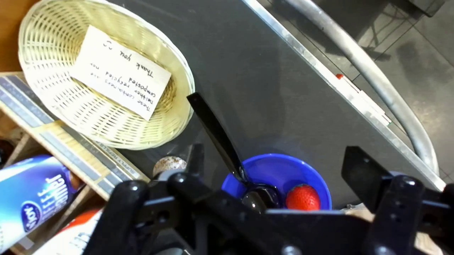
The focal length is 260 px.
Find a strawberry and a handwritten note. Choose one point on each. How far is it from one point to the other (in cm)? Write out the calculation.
Strawberry: pixel (304, 197), depth ≈ 33.7 cm
Handwritten note: pixel (122, 72), depth ≈ 35.6 cm
Difference in the image plane ≈ 29.4 cm
Depth difference = 35.6 − 33.7 = 1.9 cm
Straight-line distance = √(difference in the image plane² + depth difference²) = √(29.4² + 1.9²) = 29.5 cm
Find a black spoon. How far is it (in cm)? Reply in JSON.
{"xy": [223, 148], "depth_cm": 32.1}
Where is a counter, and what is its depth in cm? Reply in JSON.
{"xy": [255, 88], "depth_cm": 34.8}
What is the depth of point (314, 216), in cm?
9.2
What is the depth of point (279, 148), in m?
0.36
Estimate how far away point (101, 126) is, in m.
0.35
